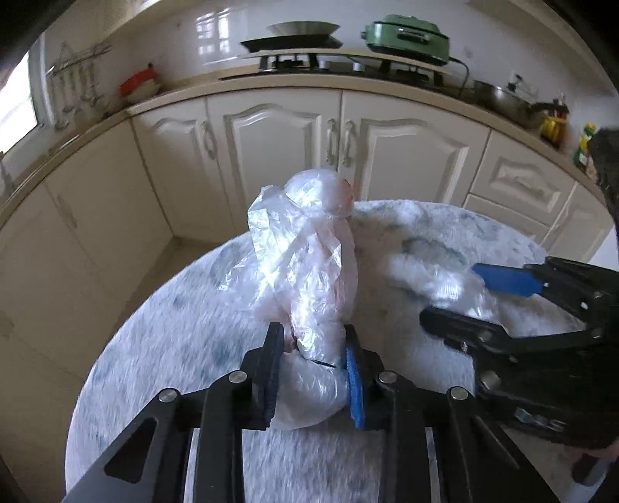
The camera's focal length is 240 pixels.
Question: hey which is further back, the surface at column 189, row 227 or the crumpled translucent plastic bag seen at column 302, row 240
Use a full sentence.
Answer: Comparing the surface at column 189, row 227 with the crumpled translucent plastic bag seen at column 302, row 240, the object at greater depth is the surface at column 189, row 227.

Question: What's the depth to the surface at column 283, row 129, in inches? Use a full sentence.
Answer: Along the camera's viewing axis, the surface at column 283, row 129 is 24.1 in out.

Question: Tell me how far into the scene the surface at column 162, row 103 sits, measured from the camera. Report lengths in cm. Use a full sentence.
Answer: From the viewpoint of this photo, the surface at column 162, row 103 is 54.7 cm away.

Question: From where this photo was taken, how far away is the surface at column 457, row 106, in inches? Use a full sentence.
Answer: In camera coordinates, the surface at column 457, row 106 has a depth of 15.4 in.

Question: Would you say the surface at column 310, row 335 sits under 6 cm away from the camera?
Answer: No

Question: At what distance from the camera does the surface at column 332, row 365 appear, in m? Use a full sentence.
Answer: The camera is separated from the surface at column 332, row 365 by 0.100 m.

